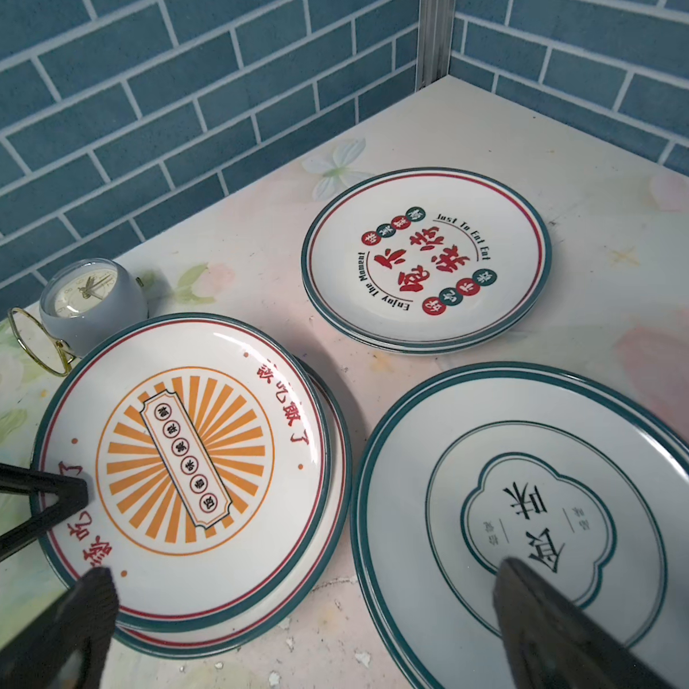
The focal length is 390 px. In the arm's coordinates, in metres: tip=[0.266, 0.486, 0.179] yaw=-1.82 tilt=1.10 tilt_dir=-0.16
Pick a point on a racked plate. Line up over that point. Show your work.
Racked plate: pixel (188, 424)
Going straight down, the gripper lands at: (346, 628)
Gap right in the picture ≈ -0.096 m
Gap up in the picture ≈ 0.110 m
Picture right, in the arm's axes = (cos(yaw), sin(yaw)) = (cos(-1.82), sin(-1.82)) = (-0.247, -0.969)
Picture up, in the arm's axes = (-sin(yaw), cos(yaw)) = (0.969, -0.247)
Move = gap right × picture right + gap up × picture up = -0.096 × (-0.247, -0.969) + 0.110 × (0.969, -0.247) = (0.130, 0.066) m
New position = tip + move = (0.266, 0.486) + (0.130, 0.066) = (0.396, 0.552) m
Distance to move = √(0.130² + 0.066²) = 0.146 m
Lined up before the move (within 0.02 m)? 0.146 ≥ 0.02, so no
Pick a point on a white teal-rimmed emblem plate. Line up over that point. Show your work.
White teal-rimmed emblem plate: pixel (517, 463)
Going straight down, the gripper lands at: (346, 628)
Gap right in the picture ≈ 0.114 m
Gap up in the picture ≈ 0.076 m
Picture right, in the arm's axes = (cos(yaw), sin(yaw)) = (cos(-1.82), sin(-1.82)) = (-0.247, -0.969)
Picture up, in the arm's axes = (-sin(yaw), cos(yaw)) = (0.969, -0.247)
Move = gap right × picture right + gap up × picture up = 0.114 × (-0.247, -0.969) + 0.076 × (0.969, -0.247) = (0.045, -0.129) m
New position = tip + move = (0.266, 0.486) + (0.045, -0.129) = (0.311, 0.357) m
Distance to move = √(0.045² + (-0.129)²) = 0.137 m
Lined up before the move (within 0.02 m)? 0.137 ≥ 0.02, so no
